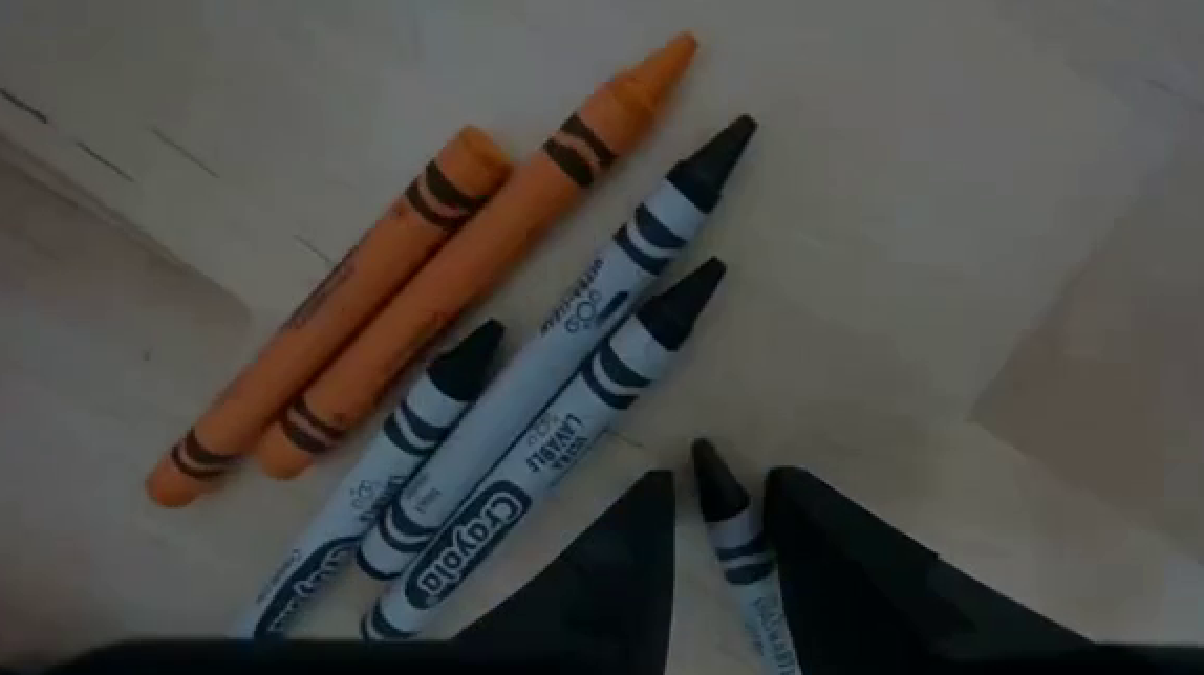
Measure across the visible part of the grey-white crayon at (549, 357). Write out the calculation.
Actual size ≈ 8.1 cm
Opposite edges: (368, 573), (750, 119)
Apparent size = √((750 - 368)² + (573 - 119)²) = 593 px
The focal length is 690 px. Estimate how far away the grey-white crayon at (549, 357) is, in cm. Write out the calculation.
Depth = focal length × actual size / apparent size = 690 × 8.1 / 593 = 9.4 cm
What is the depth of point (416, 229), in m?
0.09
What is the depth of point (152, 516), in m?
0.11
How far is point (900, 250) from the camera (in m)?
0.09
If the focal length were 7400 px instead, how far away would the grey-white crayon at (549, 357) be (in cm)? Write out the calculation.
Depth = focal length × actual size / apparent size = 7400 × 8.1 / 593 = 101.1 cm
